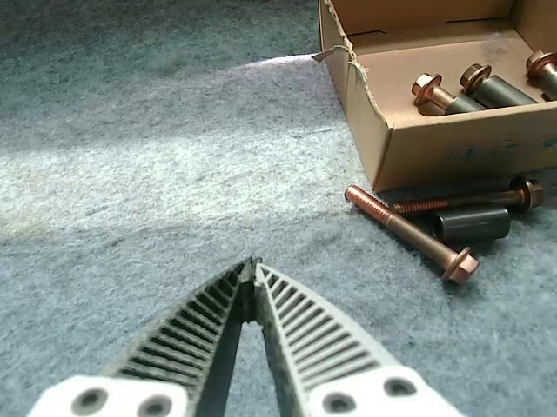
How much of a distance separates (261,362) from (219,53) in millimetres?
229

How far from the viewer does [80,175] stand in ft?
0.788

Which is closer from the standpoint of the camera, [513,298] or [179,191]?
[513,298]

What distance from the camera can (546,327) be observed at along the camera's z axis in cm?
17.6

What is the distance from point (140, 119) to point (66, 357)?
154mm

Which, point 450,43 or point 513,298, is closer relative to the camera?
point 513,298

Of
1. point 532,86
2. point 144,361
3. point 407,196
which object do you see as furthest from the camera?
point 532,86

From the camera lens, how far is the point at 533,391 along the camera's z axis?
0.532ft

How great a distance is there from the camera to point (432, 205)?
0.206 meters

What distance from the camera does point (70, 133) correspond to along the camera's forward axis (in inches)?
10.27

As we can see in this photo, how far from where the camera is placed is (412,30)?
11.71 inches

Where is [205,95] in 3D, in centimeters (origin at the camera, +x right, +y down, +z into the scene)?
(-5.1, -7.9, 27.5)

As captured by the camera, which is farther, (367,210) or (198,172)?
(198,172)

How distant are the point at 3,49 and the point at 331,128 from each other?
0.281 m

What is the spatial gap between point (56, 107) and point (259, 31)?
0.162 meters

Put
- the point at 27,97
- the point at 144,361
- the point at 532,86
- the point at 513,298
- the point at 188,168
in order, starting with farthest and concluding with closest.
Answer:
the point at 27,97 > the point at 532,86 > the point at 188,168 > the point at 513,298 > the point at 144,361

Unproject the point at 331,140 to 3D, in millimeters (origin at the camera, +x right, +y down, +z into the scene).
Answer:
(33, -43, 245)

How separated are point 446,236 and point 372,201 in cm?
4.1

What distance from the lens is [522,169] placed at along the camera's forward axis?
0.727ft

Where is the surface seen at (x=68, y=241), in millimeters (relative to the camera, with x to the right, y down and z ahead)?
(-114, 18, 214)

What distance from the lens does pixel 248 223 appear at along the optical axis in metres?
0.214

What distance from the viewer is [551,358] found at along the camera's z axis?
0.169 metres

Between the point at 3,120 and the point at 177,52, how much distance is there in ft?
0.428
